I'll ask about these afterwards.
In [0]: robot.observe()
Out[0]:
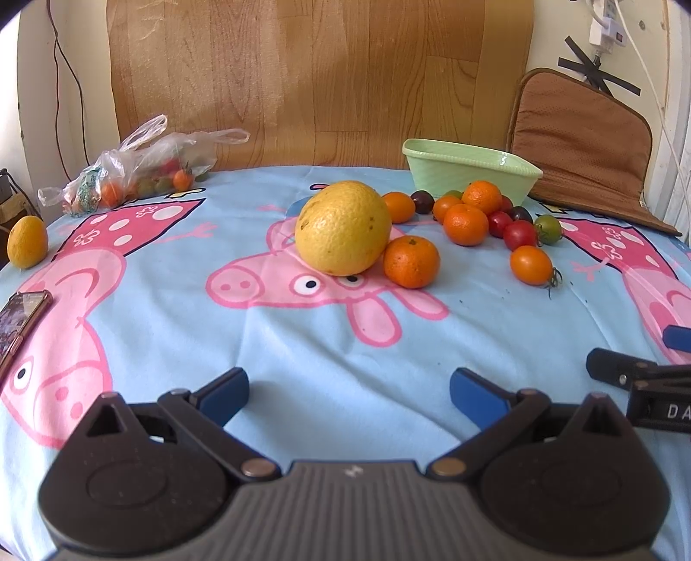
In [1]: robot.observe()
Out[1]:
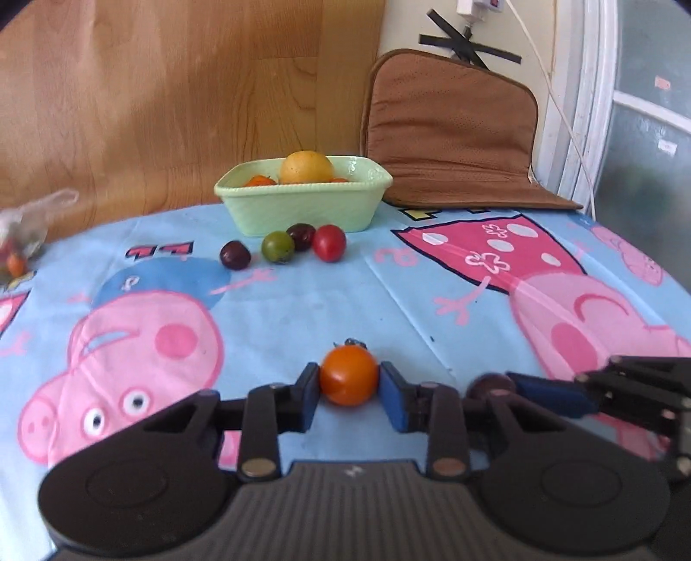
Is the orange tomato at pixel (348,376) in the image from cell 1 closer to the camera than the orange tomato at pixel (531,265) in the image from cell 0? Yes.
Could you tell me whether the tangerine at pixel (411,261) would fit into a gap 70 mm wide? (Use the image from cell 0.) Yes.
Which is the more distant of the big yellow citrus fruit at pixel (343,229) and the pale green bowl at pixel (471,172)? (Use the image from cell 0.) The pale green bowl.
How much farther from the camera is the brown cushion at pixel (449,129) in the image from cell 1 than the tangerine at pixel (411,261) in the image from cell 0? 267 mm.
